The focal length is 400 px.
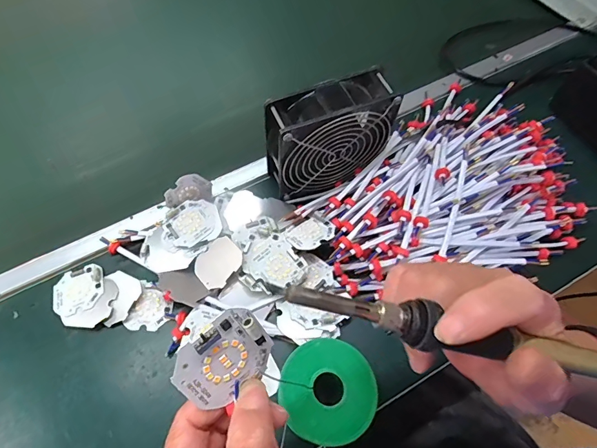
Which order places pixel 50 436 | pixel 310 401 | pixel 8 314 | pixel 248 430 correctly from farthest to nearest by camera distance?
pixel 8 314 > pixel 50 436 > pixel 310 401 > pixel 248 430

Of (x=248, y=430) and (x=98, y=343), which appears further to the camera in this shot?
(x=98, y=343)

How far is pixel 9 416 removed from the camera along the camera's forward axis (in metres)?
0.329

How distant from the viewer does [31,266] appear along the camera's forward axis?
1.279ft

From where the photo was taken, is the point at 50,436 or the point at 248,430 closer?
the point at 248,430

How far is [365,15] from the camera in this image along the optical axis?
30.75 inches

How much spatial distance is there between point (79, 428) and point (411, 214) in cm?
34.4

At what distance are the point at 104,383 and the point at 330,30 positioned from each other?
775 mm

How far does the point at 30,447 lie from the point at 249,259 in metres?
0.233

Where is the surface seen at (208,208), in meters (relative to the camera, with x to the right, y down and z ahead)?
(-0.092, -0.017, 0.399)

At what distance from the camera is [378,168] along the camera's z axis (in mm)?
424

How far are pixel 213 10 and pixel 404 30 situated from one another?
446mm

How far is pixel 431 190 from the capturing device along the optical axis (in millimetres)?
397

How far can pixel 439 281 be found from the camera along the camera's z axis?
205 millimetres

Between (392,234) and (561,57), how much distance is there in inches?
14.81

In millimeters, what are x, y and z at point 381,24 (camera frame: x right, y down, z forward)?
(163, -393, 770)

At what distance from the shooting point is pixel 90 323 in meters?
0.356

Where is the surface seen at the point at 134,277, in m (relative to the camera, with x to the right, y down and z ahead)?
(-0.160, 0.051, 0.380)

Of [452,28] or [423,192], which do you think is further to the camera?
[452,28]

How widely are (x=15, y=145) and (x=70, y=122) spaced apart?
108 millimetres

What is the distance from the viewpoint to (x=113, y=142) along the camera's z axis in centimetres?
80.8

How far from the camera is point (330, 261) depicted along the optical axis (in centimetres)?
39.1

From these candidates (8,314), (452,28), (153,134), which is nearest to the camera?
(8,314)
